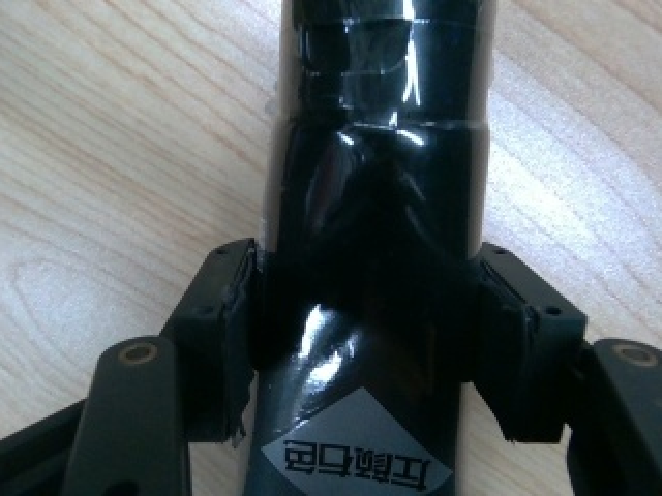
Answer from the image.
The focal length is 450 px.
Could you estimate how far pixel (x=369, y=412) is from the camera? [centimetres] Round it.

7 centimeters

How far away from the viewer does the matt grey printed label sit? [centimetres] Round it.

7 centimeters

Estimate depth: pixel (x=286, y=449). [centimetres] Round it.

8 centimeters

